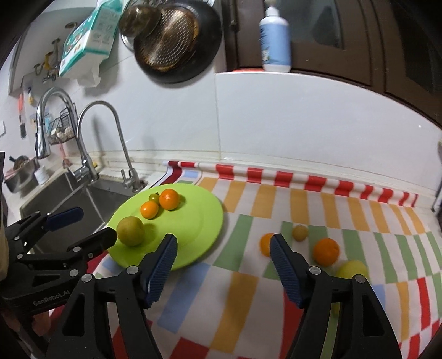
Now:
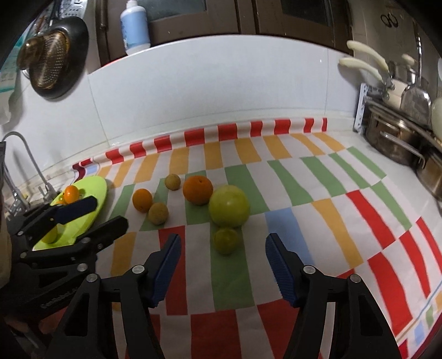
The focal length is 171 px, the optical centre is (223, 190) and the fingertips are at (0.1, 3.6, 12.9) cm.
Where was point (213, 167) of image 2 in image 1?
[333, 226]
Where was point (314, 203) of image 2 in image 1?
[397, 284]
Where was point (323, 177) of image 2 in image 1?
[407, 259]
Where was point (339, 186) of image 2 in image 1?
[415, 270]
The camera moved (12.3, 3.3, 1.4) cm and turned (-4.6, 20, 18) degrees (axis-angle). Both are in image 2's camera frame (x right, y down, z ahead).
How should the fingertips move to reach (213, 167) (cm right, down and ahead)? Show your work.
In image 1: (333, 226)
Lens distortion: too large to triangulate
Depth by eye ≈ 30.4 cm
Right of the camera = (x − centre x) × depth ÷ focal length = (213 − 223) × 30.4 ÷ 171 = -1.8 cm
Down from the camera = (y − centre y) × depth ÷ focal length = (167 − 190) × 30.4 ÷ 171 = -4.1 cm
From the fingertips = (right, down, depth) − fingertips = (-1.8, -4.1, 30.4) − (0.1, 3.6, 12.9) = (-1.9, -7.7, 17.5) cm
If I closed now, would that point be between the fingertips? no
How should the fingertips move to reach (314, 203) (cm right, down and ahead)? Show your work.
In image 1: (397, 284)
Lens distortion: too large to triangulate
Depth by eye ≈ 21.4 cm
Right of the camera ≈ 12.7 cm
Down from the camera ≈ 1.9 cm
From the fingertips = (right, down, depth) − fingertips = (12.7, 1.9, 21.4) − (0.1, 3.6, 12.9) = (12.6, -1.7, 8.5) cm
If I closed now, would that point be between the fingertips? no
